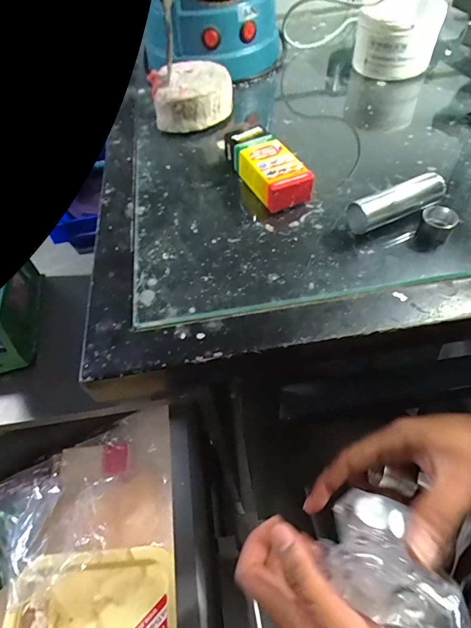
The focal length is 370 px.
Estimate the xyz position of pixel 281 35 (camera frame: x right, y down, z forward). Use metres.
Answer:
(0.062, -0.378, 0.500)

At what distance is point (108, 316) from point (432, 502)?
0.790ft

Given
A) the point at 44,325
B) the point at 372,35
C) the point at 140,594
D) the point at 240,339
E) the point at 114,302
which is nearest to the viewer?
the point at 240,339

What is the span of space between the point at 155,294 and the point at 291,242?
11.4 centimetres

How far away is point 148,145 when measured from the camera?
1.300 feet

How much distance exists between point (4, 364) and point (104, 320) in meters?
0.25

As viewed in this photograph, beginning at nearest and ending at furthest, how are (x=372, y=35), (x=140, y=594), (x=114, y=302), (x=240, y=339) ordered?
(x=240, y=339)
(x=114, y=302)
(x=140, y=594)
(x=372, y=35)

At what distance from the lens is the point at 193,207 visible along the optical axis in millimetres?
327

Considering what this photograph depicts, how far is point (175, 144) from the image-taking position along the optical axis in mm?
396

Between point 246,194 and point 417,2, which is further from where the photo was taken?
point 417,2

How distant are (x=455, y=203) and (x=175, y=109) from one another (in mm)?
283

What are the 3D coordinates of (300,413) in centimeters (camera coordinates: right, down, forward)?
(6.3, 9.7, 35.8)

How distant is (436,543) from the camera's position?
20.7 centimetres

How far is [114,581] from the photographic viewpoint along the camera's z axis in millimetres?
380

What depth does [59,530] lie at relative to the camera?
0.41m

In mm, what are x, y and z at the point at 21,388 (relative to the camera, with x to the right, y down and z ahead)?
(-256, 89, 442)

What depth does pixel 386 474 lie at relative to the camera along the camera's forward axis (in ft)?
0.91

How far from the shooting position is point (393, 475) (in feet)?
0.90

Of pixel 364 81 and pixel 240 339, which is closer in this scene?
pixel 240 339

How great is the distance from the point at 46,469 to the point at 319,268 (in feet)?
1.41

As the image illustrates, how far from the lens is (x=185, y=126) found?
0.40 metres

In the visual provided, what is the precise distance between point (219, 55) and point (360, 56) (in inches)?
6.77

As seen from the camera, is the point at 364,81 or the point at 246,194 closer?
the point at 246,194
